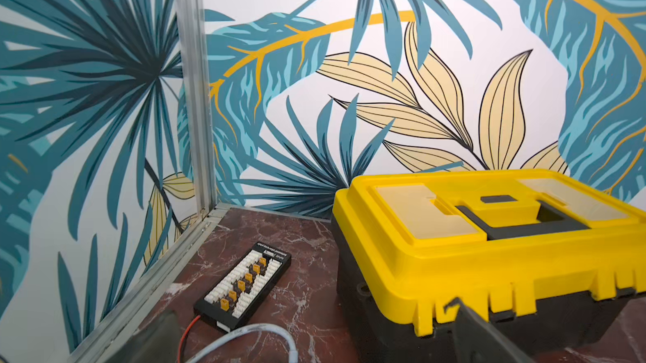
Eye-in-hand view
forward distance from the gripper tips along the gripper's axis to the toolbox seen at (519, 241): 131 mm
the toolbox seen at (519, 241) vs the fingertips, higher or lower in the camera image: higher
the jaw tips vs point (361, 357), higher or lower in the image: higher
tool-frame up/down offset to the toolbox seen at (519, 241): down 87 mm
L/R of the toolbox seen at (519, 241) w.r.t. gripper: right
